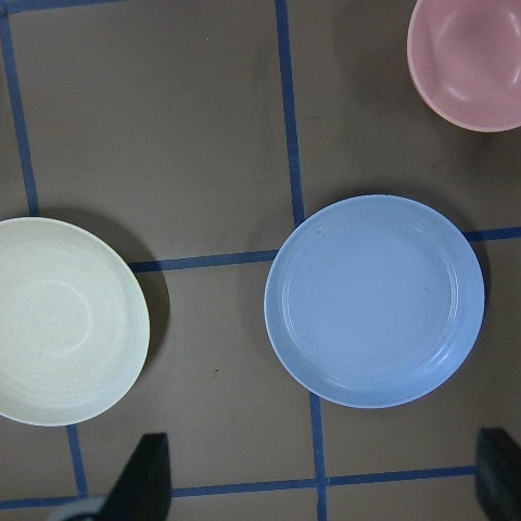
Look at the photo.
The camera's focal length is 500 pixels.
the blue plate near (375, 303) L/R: right
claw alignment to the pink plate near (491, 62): 169 mm right, 205 mm up
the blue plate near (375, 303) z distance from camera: 482 mm
